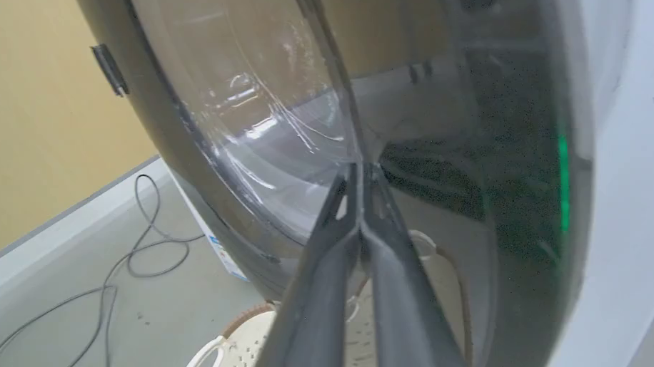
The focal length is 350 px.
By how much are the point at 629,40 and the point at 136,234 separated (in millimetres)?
1073

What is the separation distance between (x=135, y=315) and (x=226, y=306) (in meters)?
0.201

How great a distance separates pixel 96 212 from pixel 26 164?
226mm

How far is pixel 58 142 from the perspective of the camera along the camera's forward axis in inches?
37.00

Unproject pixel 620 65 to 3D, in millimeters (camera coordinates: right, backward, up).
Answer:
(166, -178, 66)

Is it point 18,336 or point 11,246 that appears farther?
point 11,246

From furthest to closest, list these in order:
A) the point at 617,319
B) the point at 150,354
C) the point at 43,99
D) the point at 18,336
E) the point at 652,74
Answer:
the point at 43,99
the point at 18,336
the point at 150,354
the point at 617,319
the point at 652,74

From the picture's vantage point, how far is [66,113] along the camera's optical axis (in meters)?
0.935

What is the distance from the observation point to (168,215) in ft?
3.337

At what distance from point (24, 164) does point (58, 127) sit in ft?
0.386

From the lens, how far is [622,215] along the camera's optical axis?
9.12 inches

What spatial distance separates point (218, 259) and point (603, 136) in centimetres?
77.6

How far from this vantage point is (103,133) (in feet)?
3.339

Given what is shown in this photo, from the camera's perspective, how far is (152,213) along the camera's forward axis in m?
1.041

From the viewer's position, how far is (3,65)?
80.4 centimetres

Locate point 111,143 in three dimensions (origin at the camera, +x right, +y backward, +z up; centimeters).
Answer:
(-62.1, -104.3, 11.7)

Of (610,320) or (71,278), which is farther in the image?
(71,278)

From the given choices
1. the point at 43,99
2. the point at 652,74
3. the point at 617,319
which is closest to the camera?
the point at 652,74

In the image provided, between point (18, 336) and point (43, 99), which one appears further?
point (43, 99)

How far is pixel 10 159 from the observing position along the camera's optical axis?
87.1 cm

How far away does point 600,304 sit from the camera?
292 mm

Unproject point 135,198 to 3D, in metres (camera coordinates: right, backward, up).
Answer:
(-0.590, -1.127, -0.045)

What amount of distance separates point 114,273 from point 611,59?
3.284ft
